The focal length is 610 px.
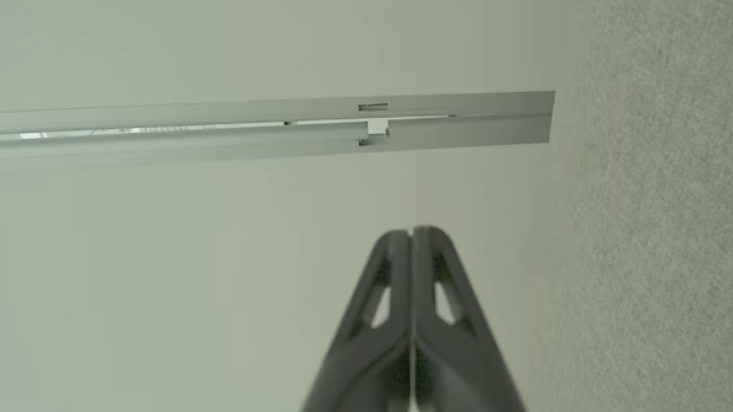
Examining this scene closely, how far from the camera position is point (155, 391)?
983 millimetres

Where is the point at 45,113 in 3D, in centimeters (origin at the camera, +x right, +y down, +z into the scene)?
(-38.6, -11.1, 74.6)

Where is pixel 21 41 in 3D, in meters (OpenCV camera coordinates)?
(-0.394, -0.188, 0.706)

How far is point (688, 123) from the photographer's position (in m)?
0.229

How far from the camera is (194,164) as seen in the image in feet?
2.560

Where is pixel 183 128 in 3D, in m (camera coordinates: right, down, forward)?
(-0.226, -0.096, 0.766)

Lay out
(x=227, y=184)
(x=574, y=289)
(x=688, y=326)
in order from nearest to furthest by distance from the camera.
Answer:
(x=688, y=326) < (x=574, y=289) < (x=227, y=184)

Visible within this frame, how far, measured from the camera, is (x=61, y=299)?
2.879 feet

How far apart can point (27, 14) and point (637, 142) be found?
2.222ft

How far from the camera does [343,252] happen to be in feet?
2.822

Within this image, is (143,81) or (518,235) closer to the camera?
(143,81)

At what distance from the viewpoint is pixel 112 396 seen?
3.223 ft

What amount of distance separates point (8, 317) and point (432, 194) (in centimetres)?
62.8

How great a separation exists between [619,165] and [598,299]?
0.076m

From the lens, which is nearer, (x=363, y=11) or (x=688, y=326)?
(x=688, y=326)

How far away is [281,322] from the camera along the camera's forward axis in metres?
0.923

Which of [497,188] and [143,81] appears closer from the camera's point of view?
[143,81]

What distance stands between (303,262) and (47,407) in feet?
1.628

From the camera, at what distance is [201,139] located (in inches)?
30.15

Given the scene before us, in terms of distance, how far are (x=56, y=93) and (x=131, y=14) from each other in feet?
0.468

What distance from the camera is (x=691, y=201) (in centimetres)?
22.8

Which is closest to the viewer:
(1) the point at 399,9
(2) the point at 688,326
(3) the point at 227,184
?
(2) the point at 688,326

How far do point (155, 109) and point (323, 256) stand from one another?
0.961ft
